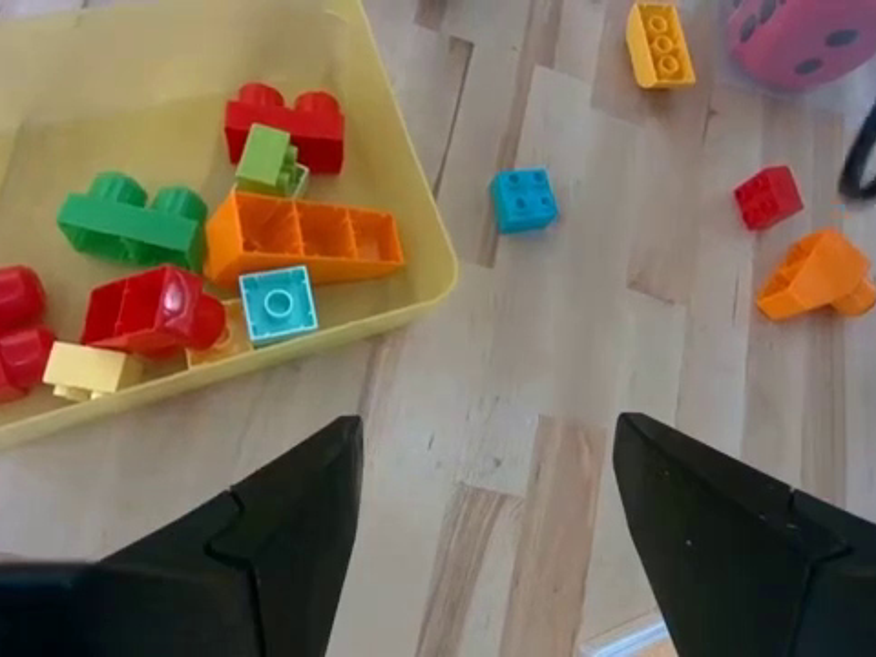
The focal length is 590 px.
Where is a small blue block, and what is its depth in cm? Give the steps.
Location: (276, 291)
Endpoints: (272, 271), (285, 337)
Size in pixels = √((285 − 272)² + (337 − 271)²) = 67 px
Actual size ≈ 3.3 cm
Depth = focal length × actual size ÷ size in pixels = 590 × 3.3 ÷ 67 = 29.1 cm
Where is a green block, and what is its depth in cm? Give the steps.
Location: (121, 230)
Endpoints: (62, 205), (203, 236)
Size in pixels = √((203 − 62)² + (236 − 205)²) = 144 px
Actual size ≈ 6.8 cm
Depth = focal length × actual size ÷ size in pixels = 590 × 6.8 ÷ 144 = 27.9 cm
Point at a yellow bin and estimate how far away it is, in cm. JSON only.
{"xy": [4, 108], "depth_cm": 32.0}
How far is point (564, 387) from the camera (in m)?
0.35
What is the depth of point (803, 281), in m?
0.37
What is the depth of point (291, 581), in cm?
6.7
